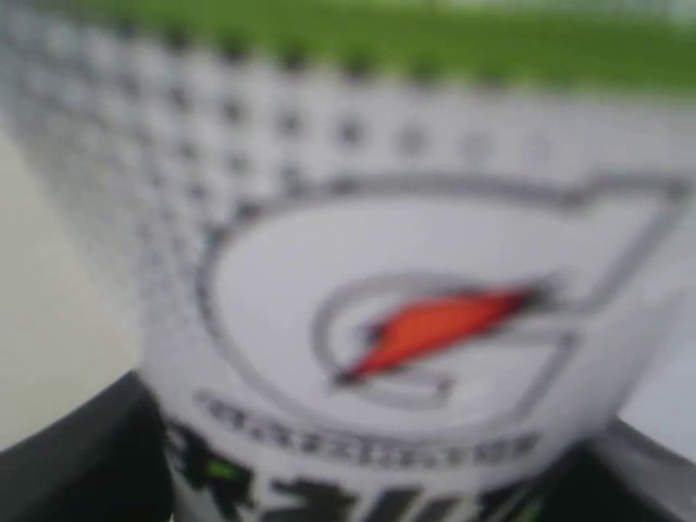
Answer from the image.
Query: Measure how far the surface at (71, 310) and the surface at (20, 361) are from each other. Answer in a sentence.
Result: Going straight from the surface at (71, 310) to the surface at (20, 361) covers 1.0 inches.
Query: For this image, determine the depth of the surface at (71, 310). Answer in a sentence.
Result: The camera is separated from the surface at (71, 310) by 8.3 inches.
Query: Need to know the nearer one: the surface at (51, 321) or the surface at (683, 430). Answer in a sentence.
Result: When the surface at (51, 321) and the surface at (683, 430) are compared by distance to the camera, the closer is the surface at (683, 430).
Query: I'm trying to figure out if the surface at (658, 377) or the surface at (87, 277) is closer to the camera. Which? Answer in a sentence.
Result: Weighing the surface at (658, 377) against the surface at (87, 277) for camera distance, the nearer is the surface at (658, 377).
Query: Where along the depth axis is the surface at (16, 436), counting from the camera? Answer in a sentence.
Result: Along the camera's viewing axis, the surface at (16, 436) is 6.8 inches out.
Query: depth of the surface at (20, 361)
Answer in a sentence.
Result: The camera sees the surface at (20, 361) at a depth of 7.7 inches.
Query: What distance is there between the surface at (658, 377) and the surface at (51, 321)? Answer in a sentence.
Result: The distance from the surface at (658, 377) to the surface at (51, 321) is 8.4 inches.
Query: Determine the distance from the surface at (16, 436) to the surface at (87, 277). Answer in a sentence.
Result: The distance separating the surface at (16, 436) and the surface at (87, 277) is roughly 2.7 inches.
